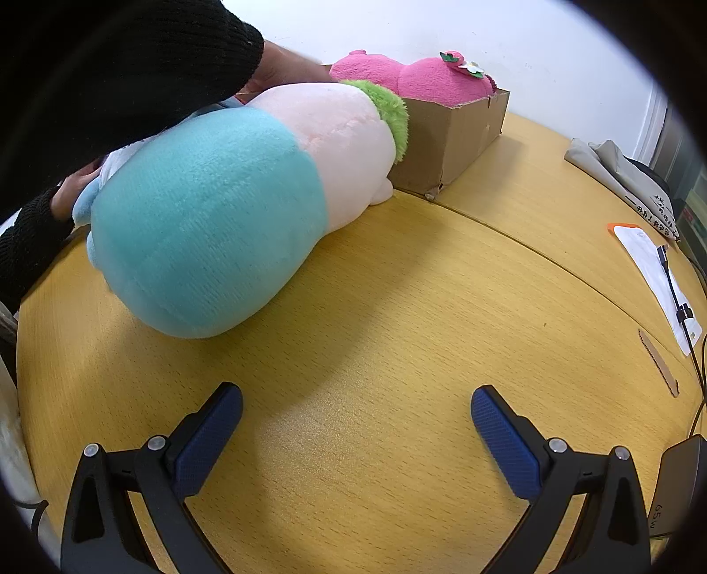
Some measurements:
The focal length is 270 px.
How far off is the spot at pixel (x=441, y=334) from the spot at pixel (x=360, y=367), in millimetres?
45 mm
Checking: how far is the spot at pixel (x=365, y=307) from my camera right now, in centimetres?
14.5 cm
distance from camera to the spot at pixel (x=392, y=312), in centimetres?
14.3 cm
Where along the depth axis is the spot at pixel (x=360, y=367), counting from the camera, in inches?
5.0 in
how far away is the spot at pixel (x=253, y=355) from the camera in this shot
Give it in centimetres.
13.0 cm
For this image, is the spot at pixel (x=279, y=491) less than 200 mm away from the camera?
yes
